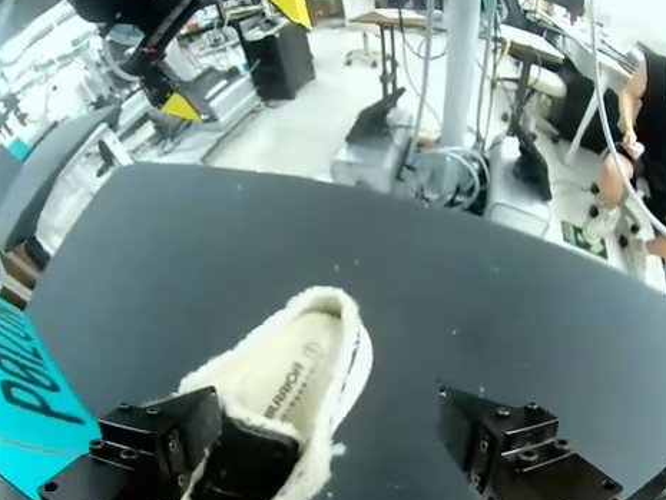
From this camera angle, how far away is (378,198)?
326 mm

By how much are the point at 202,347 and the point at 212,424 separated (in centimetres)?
17.6

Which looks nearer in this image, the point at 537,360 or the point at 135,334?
the point at 537,360

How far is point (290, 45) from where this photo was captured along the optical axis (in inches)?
70.58

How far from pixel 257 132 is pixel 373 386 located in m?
1.926

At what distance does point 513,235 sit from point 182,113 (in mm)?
317

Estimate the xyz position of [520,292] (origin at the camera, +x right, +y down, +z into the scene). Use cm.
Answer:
(17.5, 3.5, 24.1)

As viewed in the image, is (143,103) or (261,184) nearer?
(261,184)

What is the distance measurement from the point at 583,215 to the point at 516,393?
1592mm

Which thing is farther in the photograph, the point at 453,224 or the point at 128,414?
the point at 453,224

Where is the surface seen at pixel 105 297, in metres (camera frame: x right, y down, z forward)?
(-0.297, 0.050, 0.309)

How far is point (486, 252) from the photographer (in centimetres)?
27.0

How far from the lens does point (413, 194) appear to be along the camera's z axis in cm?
105.0

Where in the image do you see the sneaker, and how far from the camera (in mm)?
(278, 430), 139 mm

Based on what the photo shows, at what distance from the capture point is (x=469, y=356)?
0.218 meters

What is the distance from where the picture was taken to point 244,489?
124mm

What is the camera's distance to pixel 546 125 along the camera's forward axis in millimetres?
1642

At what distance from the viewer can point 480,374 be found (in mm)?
207
